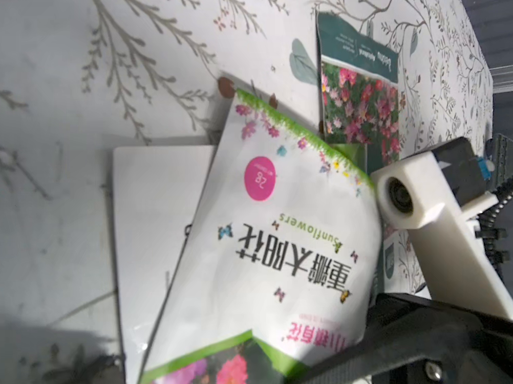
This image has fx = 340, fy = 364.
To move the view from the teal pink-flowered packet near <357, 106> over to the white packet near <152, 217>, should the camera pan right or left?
Left.
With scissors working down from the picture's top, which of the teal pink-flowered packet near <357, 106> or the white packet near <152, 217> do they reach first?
The teal pink-flowered packet.
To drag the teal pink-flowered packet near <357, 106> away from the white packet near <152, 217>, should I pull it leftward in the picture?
No.
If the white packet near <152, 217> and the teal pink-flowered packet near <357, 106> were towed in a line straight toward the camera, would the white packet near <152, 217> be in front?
Yes.
